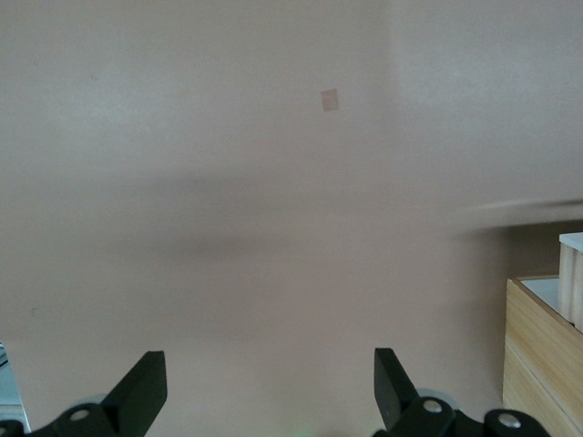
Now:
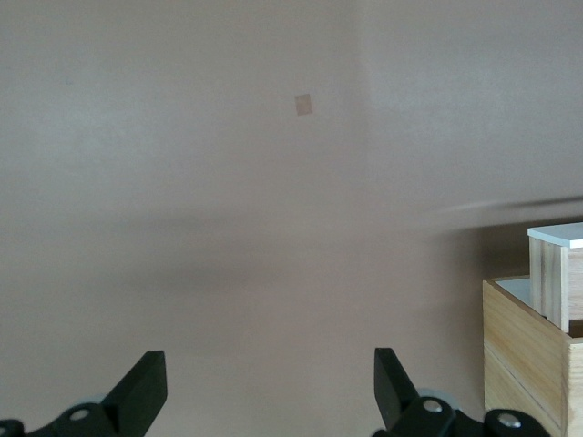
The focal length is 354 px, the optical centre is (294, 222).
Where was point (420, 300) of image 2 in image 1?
[442, 297]
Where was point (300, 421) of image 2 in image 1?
[321, 406]
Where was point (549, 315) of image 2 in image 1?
[577, 323]
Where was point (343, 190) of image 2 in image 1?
[369, 187]
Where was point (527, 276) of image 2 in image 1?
[556, 278]
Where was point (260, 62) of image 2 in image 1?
[286, 56]
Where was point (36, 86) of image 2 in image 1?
[63, 83]
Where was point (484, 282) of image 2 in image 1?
[508, 281]
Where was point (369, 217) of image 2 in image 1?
[394, 214]
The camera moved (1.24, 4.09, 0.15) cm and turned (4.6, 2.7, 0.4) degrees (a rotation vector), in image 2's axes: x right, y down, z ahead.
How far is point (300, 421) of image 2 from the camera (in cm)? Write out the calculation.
Match in image 1: (321, 406)
Lens distortion: small
Corrected for the turn = (321, 406) rotated by (-4.6, -2.7, -0.4) degrees = (307, 443)
Parallax in y = 443 − 421 = 22 px
Pixels from centre = 443 − 222 = 221 px
Depth = (focal length × move down − pixels from centre × move ahead) / parallax = (354 × 4.09 − 221 × 0.15) / 22 = (1447.86 − 33.15) / 22 = 1414.71 / 22 = 64.3 cm
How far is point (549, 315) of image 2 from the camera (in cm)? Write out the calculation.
Match in image 1: (577, 323)
Lens distortion: small
Corrected for the turn = (577, 323) rotated by (-4.6, -2.7, -0.4) degrees = (558, 348)
Parallax in y = 348 − 315 = 33 px
Pixels from centre = 348 − 222 = 126 px
Depth = (focal length × move down − pixels from centre × move ahead) / parallax = (354 × 4.09 − 126 × 0.15) / 33 = (1447.86 − 18.9) / 33 = 1428.96 / 33 = 43.3 cm
